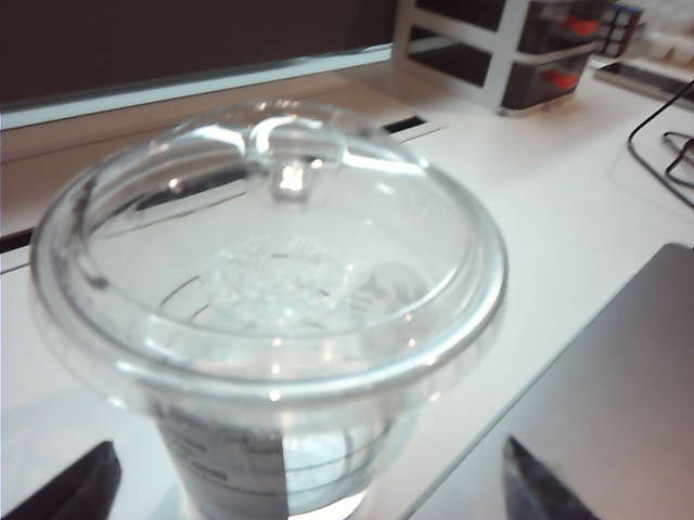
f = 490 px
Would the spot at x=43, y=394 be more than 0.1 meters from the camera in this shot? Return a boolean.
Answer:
true
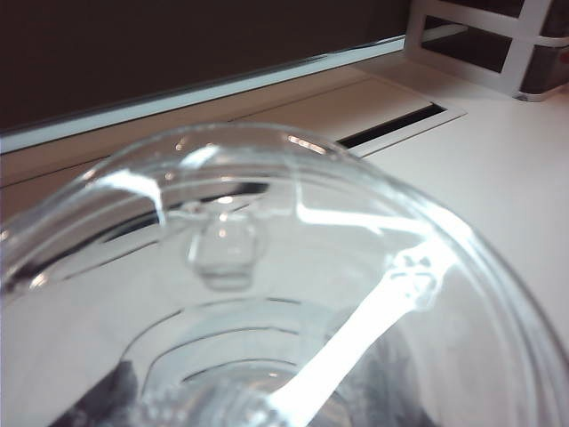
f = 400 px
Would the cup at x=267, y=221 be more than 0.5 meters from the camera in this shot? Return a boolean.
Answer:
false
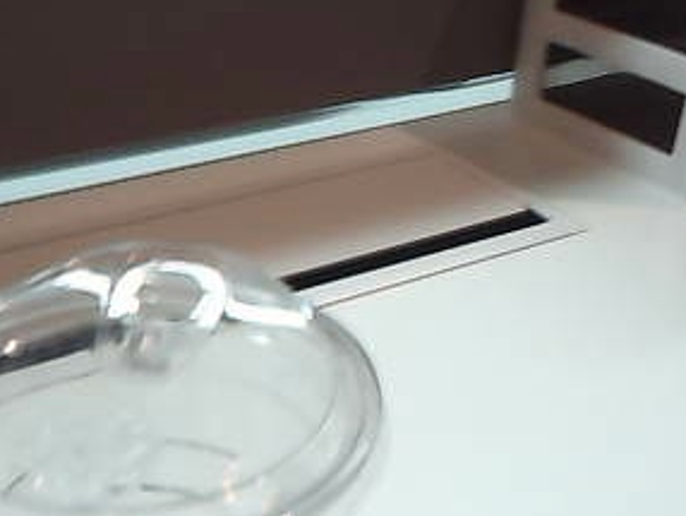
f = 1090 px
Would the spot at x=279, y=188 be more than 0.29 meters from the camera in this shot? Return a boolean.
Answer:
true
